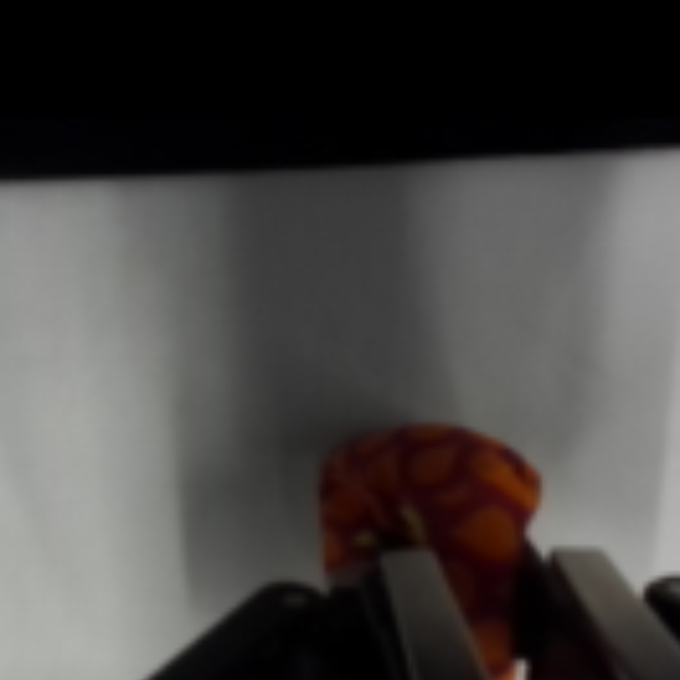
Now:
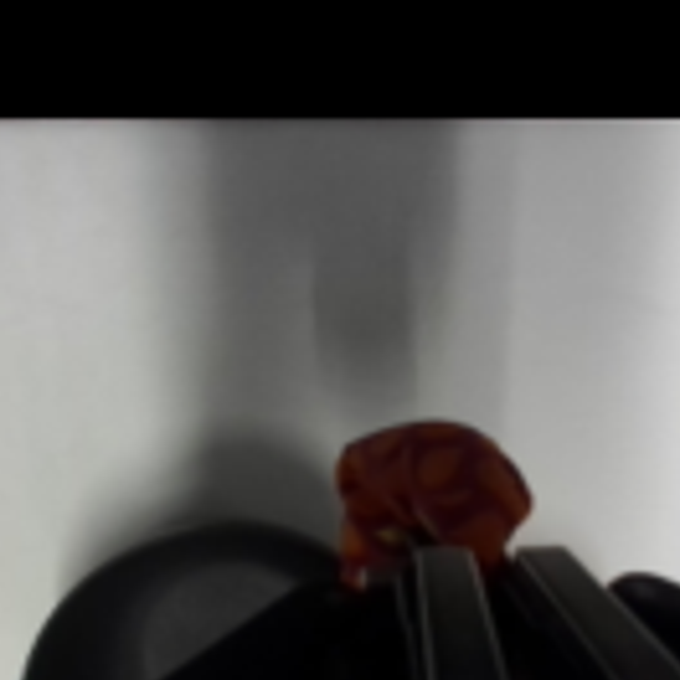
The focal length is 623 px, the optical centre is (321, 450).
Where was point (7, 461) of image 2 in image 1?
out of view
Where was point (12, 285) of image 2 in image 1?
out of view
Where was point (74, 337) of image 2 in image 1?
out of view
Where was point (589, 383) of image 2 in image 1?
hidden
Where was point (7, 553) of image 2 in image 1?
out of view
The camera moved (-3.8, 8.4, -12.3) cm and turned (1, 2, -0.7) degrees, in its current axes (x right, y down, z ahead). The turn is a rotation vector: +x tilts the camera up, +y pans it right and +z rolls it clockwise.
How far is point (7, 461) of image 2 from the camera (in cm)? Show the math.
Match in image 1: out of view, so can't triangulate
Depth ≈ 29.6 cm
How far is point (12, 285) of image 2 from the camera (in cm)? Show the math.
Match in image 1: out of view, so can't triangulate
Depth ≈ 28.1 cm
